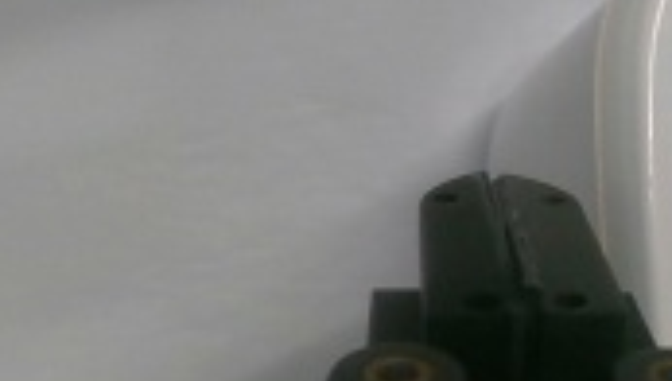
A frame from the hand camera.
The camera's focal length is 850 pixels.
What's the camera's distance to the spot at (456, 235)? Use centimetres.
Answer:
10.0
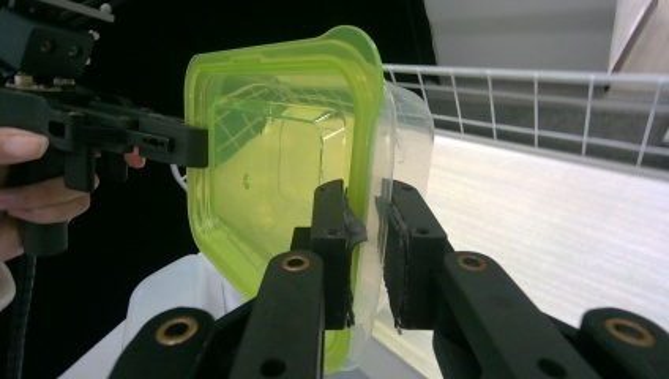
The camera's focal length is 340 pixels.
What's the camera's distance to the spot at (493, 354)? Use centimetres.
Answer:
4.8
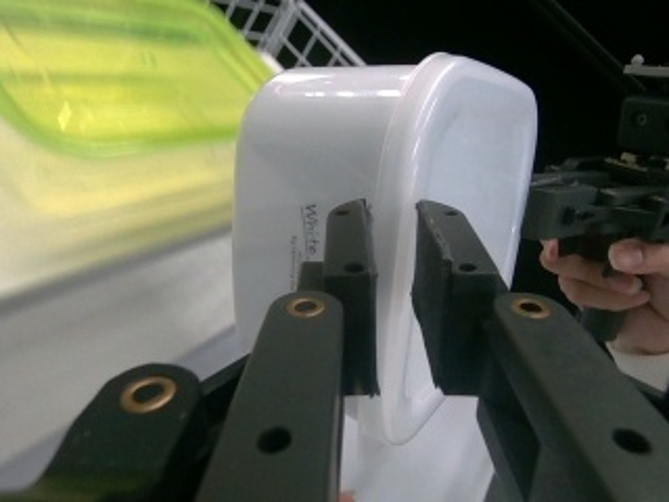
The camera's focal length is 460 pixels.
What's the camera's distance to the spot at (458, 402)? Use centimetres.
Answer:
56.4
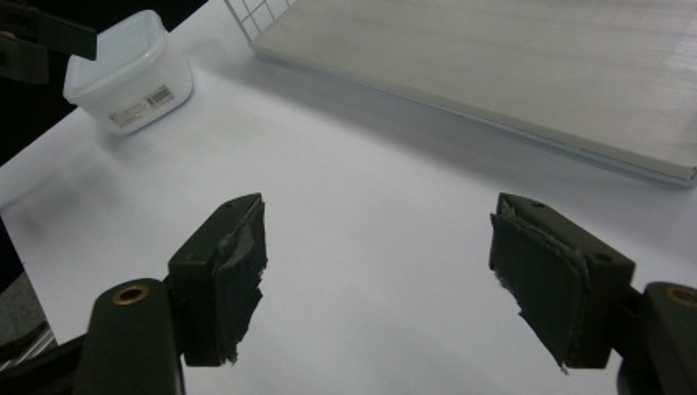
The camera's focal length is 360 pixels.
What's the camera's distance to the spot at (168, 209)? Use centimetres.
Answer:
30.7
